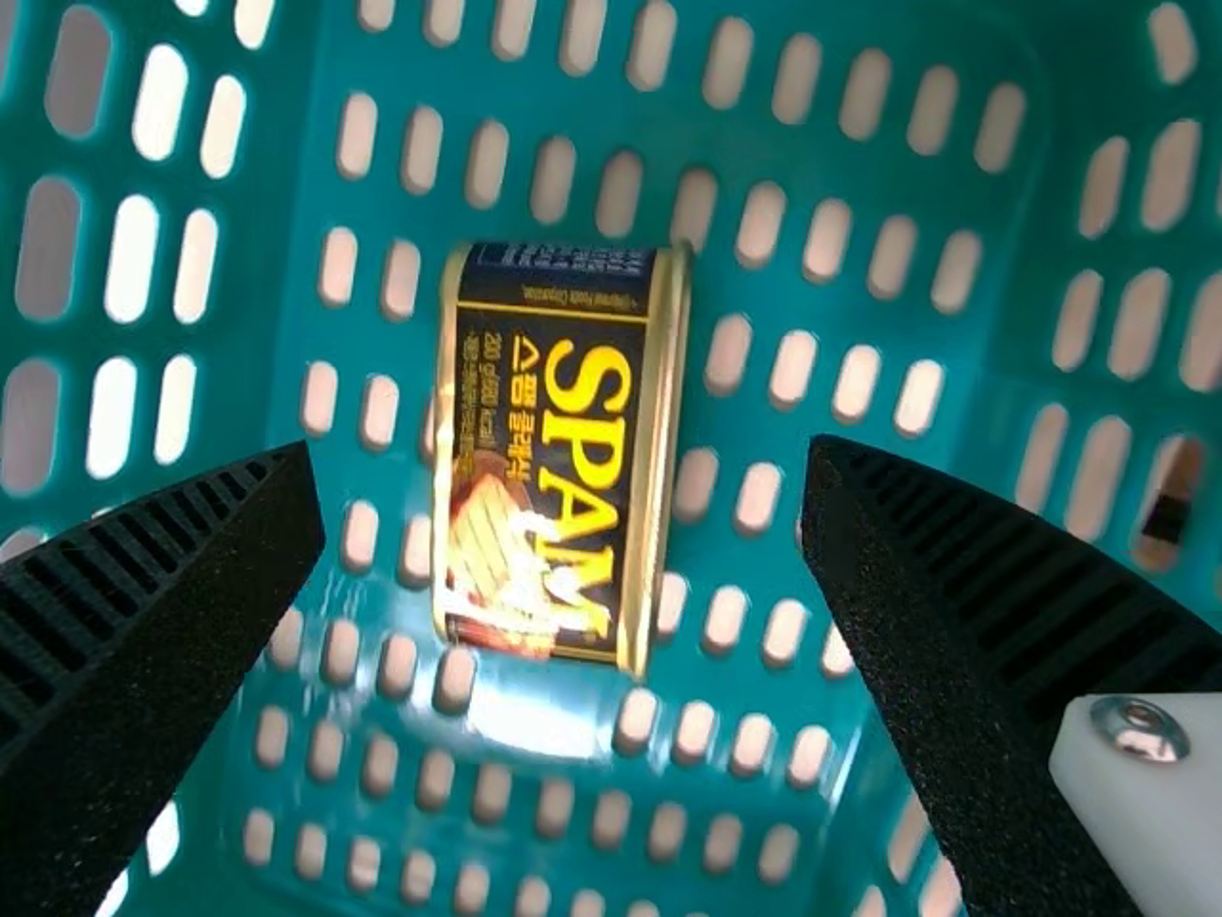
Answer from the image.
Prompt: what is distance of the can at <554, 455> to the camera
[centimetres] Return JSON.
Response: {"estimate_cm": 16.0}

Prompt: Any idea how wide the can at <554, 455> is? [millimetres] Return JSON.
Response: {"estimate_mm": 51}

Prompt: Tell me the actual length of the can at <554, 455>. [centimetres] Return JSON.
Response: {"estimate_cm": 9.3}

